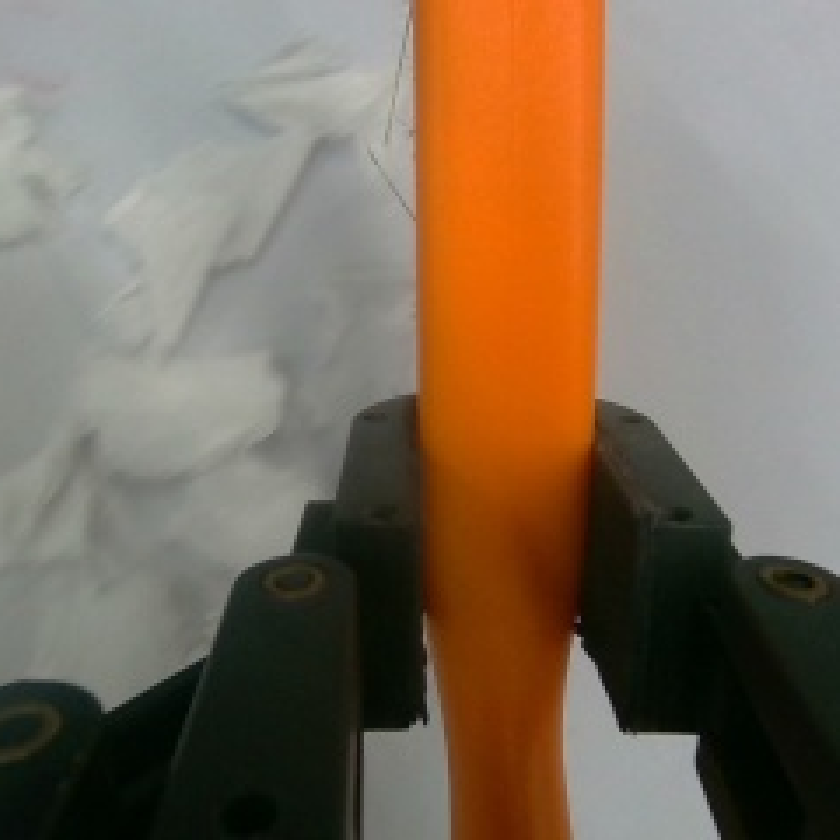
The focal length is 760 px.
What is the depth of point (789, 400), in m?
0.220
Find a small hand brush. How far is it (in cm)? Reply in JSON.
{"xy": [505, 316], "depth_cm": 8.5}
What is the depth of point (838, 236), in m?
0.231
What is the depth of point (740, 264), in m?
0.228
